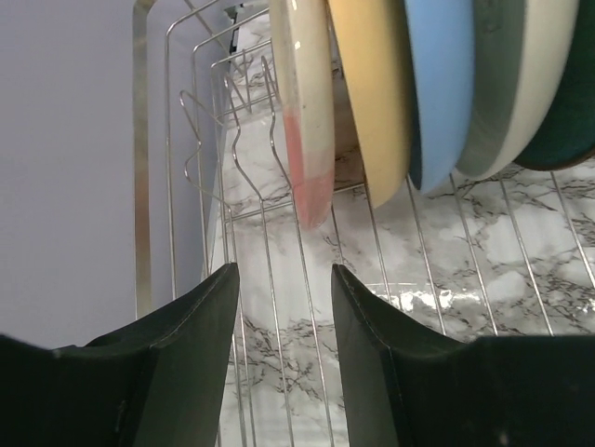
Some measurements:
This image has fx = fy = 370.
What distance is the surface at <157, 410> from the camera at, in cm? 6.8cm
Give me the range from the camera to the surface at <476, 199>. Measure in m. 0.272m
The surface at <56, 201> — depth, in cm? 25.4cm
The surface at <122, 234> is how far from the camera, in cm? 30.3cm
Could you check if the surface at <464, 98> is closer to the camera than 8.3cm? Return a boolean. false
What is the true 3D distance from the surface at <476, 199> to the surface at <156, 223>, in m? 0.270m
